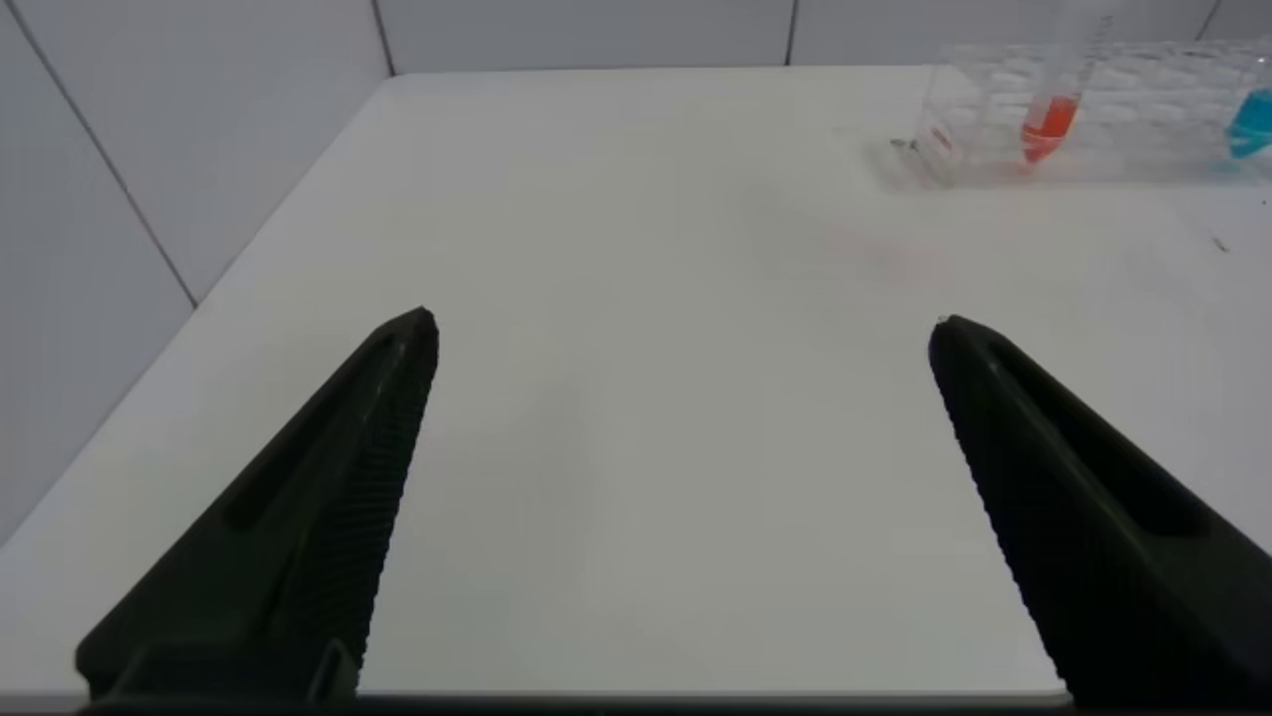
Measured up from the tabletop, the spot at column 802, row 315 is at 0 inches.
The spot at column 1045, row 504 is 6 inches above the tabletop.
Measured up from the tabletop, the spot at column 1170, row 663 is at 6 inches.
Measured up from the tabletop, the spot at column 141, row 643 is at 7 inches.
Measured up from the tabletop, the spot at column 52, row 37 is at 6 inches.
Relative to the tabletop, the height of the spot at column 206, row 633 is 7 inches.
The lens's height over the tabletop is 9 inches.
